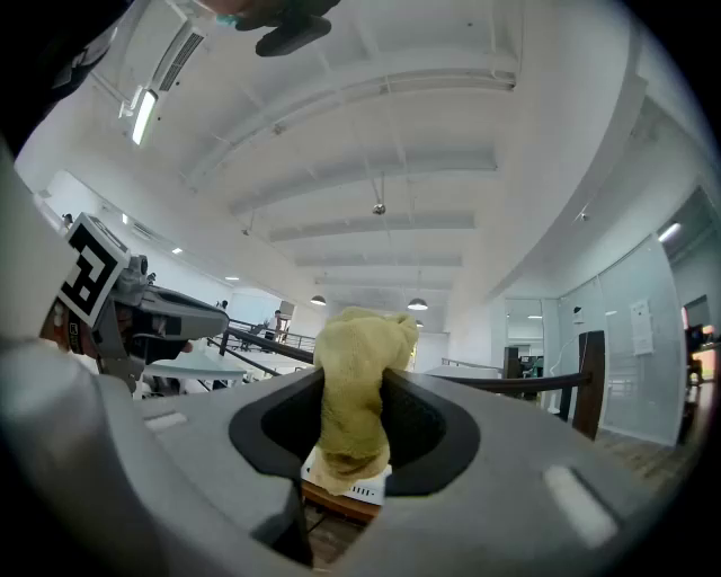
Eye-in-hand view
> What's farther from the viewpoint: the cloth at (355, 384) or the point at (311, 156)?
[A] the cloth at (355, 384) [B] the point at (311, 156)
B
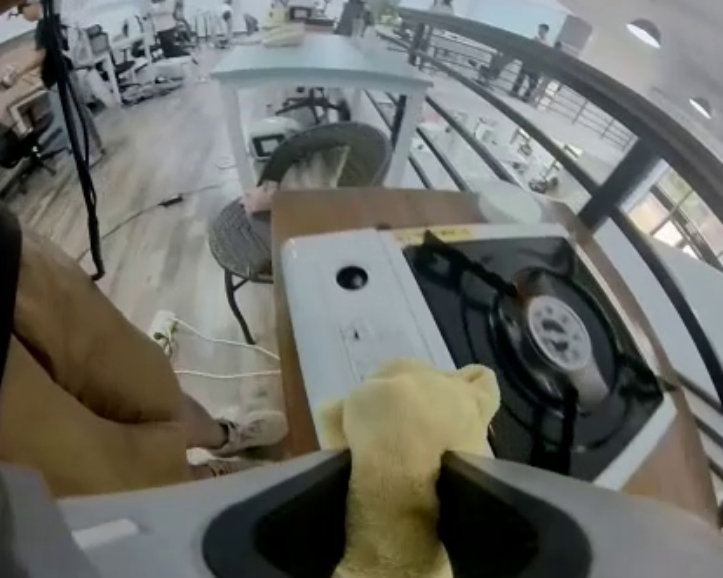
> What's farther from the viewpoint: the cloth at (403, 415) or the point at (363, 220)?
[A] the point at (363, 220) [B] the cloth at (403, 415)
A
